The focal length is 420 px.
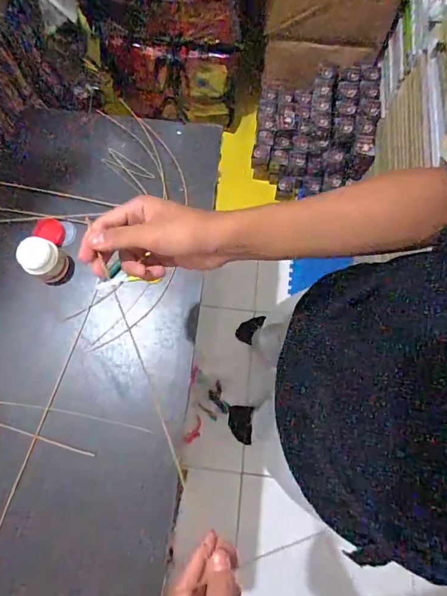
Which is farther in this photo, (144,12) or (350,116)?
(350,116)

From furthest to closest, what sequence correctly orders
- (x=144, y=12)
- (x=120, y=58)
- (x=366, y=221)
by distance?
(x=120, y=58)
(x=144, y=12)
(x=366, y=221)

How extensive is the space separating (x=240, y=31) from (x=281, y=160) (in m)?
0.426

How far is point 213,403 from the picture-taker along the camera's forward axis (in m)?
1.393

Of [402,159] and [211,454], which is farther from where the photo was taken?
[211,454]

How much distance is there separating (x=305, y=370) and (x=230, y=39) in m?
1.130

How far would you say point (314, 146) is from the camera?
136.3 cm

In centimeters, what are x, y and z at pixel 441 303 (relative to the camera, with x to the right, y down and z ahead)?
(21.3, 0.2, 42.4)

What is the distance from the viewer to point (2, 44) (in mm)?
838

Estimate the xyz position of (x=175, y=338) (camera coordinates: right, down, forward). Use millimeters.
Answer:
(-80, 62, 689)

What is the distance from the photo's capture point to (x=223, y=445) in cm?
137.7

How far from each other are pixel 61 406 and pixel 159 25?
1054mm

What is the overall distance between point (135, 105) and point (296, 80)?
0.571m

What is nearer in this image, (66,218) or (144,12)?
(66,218)

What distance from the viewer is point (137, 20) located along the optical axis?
3.652ft

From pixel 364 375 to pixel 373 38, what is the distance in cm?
124.0

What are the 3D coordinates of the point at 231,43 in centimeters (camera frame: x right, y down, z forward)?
(2.5, -79.7, 122.1)

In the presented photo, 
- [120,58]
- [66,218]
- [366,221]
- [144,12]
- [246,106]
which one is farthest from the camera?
[246,106]

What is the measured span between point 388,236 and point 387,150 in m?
0.930

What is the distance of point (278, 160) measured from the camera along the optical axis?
141.7 centimetres

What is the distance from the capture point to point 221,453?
4.501 ft

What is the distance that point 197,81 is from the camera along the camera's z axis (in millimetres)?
1311

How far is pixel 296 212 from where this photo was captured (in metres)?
0.409
